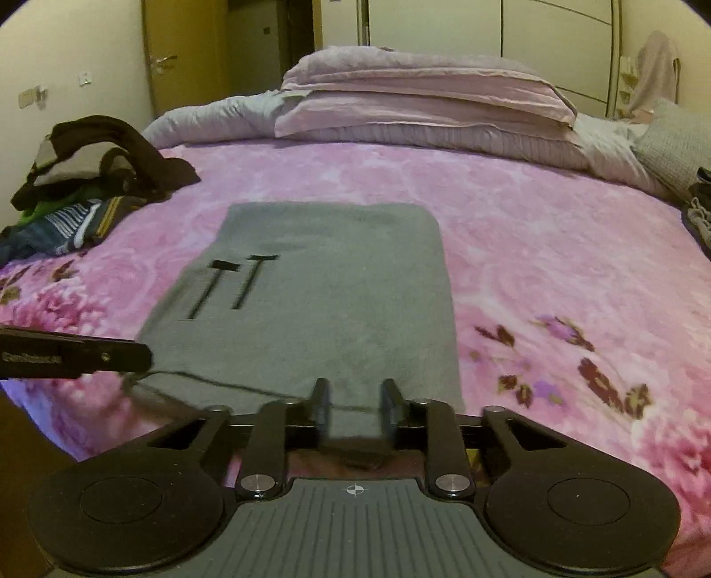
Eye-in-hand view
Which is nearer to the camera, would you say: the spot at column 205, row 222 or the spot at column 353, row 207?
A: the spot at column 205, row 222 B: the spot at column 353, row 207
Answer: B: the spot at column 353, row 207
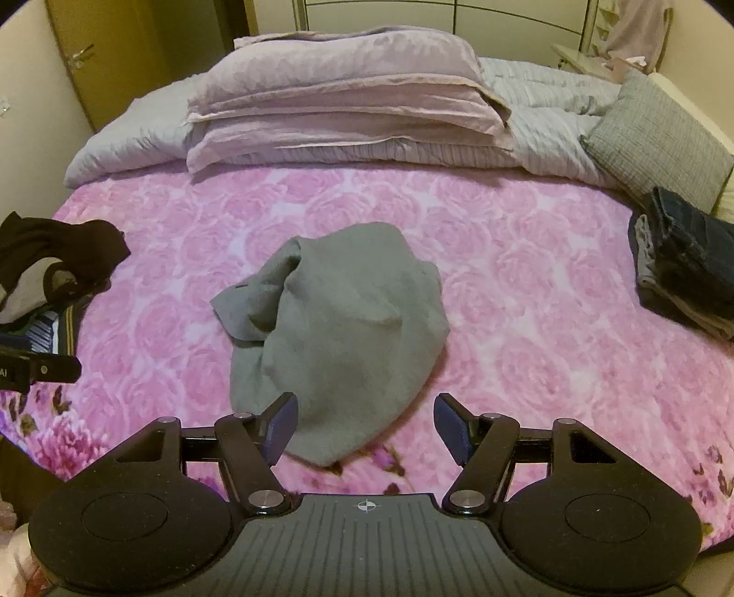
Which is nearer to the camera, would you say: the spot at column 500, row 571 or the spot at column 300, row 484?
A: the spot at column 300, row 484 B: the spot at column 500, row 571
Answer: B: the spot at column 500, row 571
